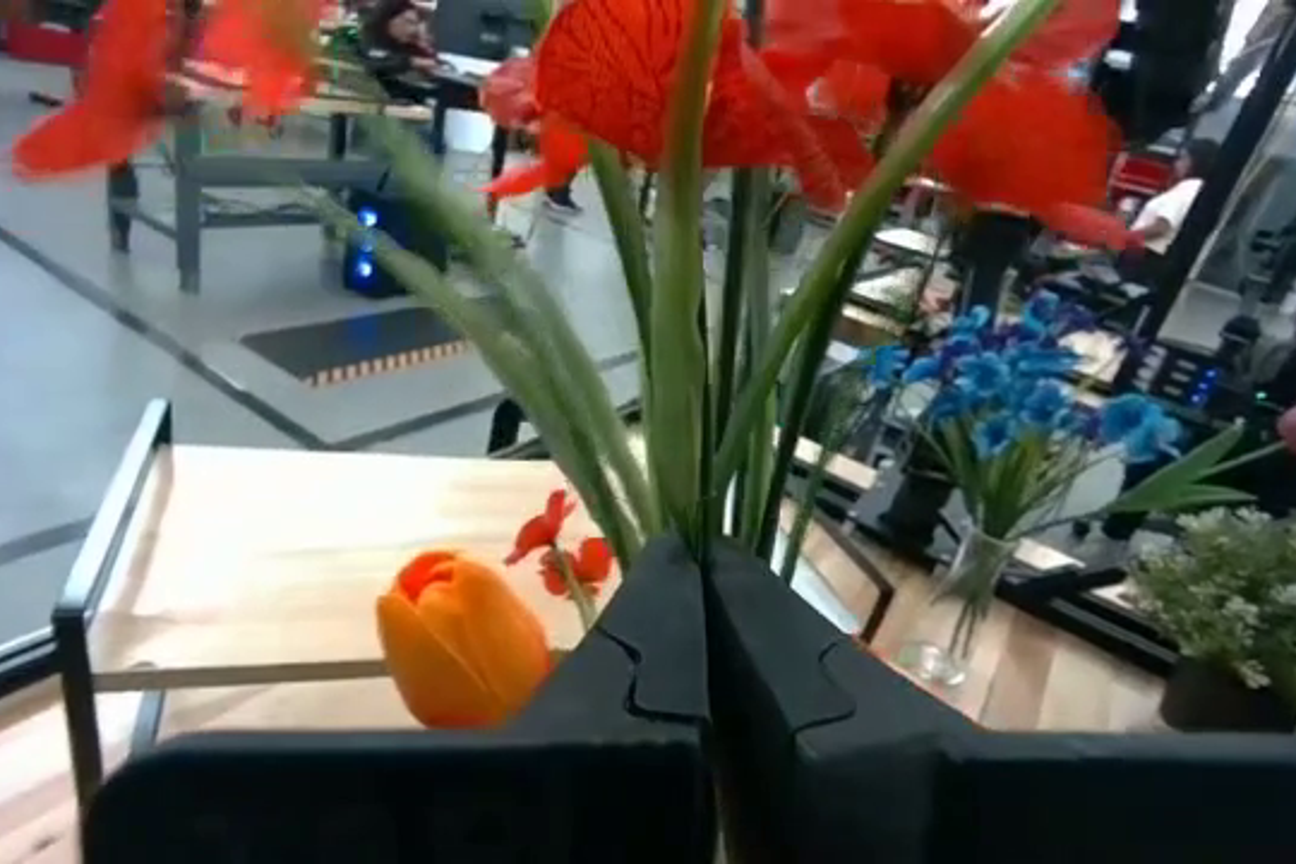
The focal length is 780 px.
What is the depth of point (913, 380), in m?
0.602
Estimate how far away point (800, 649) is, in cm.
7.2
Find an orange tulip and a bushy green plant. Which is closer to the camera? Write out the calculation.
Orange tulip: at (464, 637), depth ≈ 17.7 cm
Bushy green plant: at (1268, 591), depth ≈ 59.0 cm
Comparison: 17.7 < 59.0
Answer: orange tulip
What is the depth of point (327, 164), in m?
3.513
